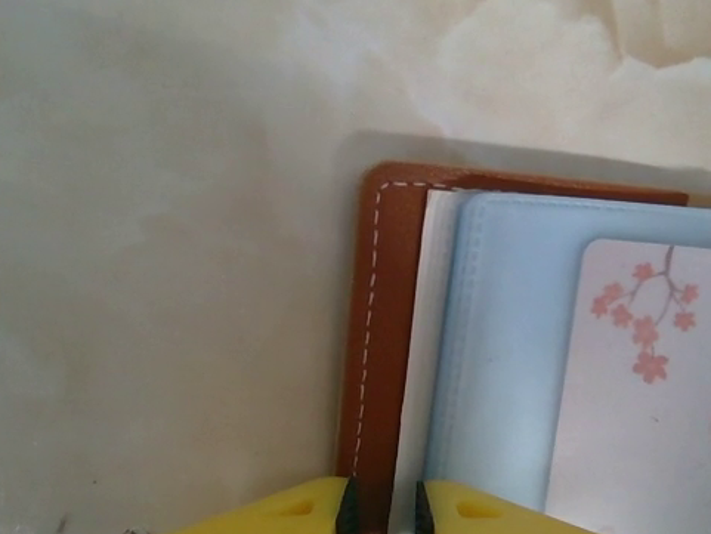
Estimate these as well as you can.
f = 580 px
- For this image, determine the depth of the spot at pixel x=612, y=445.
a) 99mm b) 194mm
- a) 99mm
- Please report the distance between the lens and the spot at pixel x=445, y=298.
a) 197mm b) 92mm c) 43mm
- b) 92mm
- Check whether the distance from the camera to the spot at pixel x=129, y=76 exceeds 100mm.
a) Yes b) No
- b) No
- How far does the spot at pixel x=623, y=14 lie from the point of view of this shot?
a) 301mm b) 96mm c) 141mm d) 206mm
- b) 96mm
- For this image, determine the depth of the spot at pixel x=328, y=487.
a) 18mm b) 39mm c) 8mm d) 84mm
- d) 84mm
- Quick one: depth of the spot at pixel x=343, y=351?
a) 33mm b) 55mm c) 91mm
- c) 91mm
